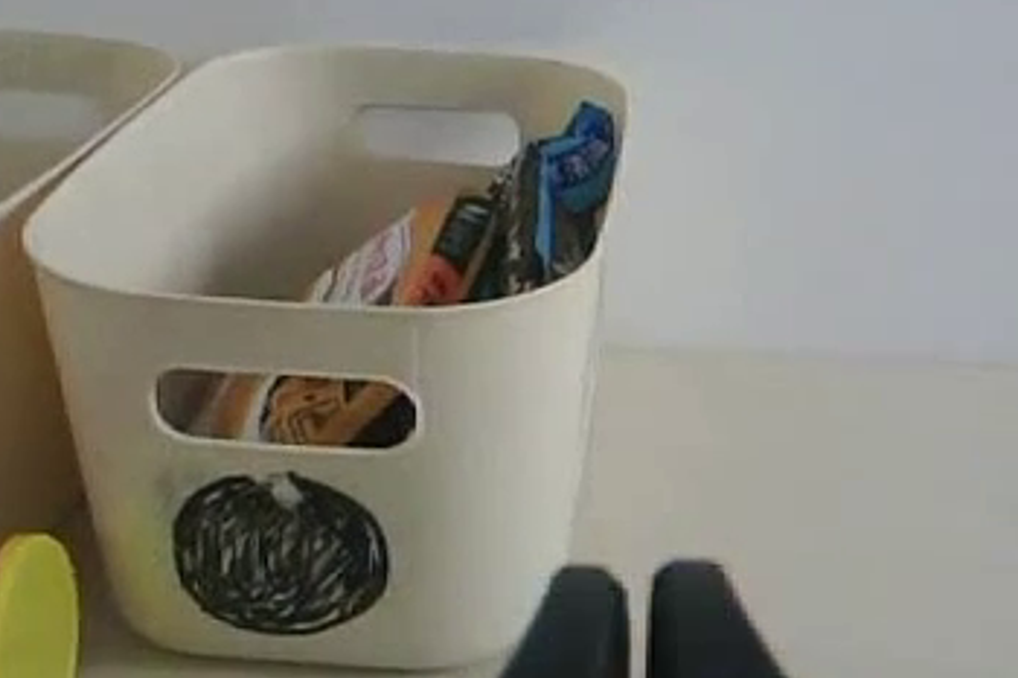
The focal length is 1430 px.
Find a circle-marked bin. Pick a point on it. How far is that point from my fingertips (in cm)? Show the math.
Where the fingertips would meet: pixel (642, 660), depth: about 12.0 cm
Circle-marked bin: pixel (205, 216), depth: about 58.6 cm
Ahead = object depth - fingertip depth = 58.6 - 12.0 = 46.6 cm
Right of the fingertips: about -18.0 cm
Down from the fingertips: about -5.7 cm
Total distance = sqrt(ahead^2 + right^2 + down^2) = sqrt(46.6^2 + (-18.0)^2 + (-5.7)^2) = 50.3 cm
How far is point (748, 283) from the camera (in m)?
0.674
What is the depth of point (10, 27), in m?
0.633
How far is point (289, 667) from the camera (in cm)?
48.0
